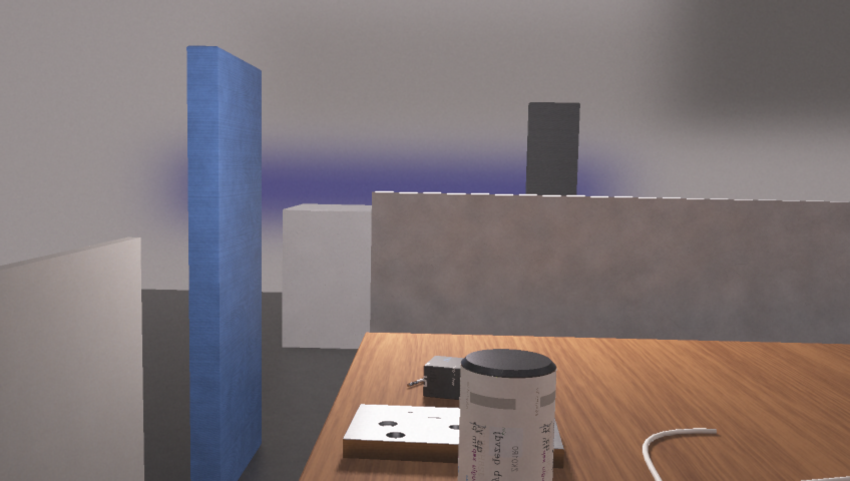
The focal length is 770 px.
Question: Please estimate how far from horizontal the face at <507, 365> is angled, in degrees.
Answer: 1 deg.

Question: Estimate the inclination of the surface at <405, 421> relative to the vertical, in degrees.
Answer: 90 deg.

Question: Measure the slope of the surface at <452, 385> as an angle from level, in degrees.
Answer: 90 deg.

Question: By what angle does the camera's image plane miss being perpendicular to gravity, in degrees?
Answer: 85 deg.

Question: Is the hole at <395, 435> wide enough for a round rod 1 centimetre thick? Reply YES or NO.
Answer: YES.

